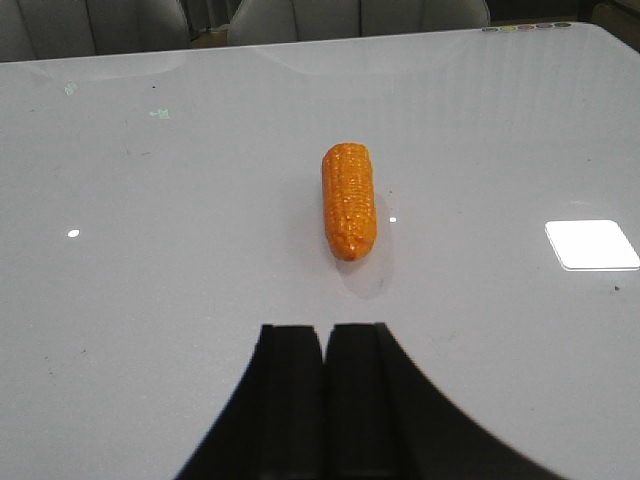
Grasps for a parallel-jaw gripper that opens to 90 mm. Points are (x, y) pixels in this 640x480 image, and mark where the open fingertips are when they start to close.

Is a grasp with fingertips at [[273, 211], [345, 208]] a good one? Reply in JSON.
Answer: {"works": false, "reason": "finger_hits_object"}

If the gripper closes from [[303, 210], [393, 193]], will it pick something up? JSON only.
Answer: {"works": true}

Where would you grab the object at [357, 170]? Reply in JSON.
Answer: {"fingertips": [[312, 215], [386, 211]]}

